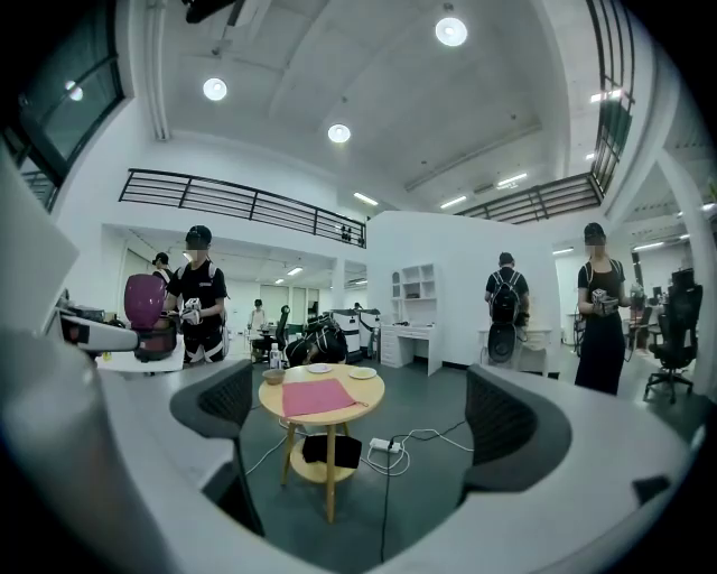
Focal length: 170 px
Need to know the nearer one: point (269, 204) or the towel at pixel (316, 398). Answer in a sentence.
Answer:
The nearer to the camera, of point (269, 204) and the towel at pixel (316, 398), is the towel at pixel (316, 398).
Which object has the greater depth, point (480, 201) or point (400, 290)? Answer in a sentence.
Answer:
Seen from the camera, of point (480, 201) and point (400, 290) the further one is point (480, 201).
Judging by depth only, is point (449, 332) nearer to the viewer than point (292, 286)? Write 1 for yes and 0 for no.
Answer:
1
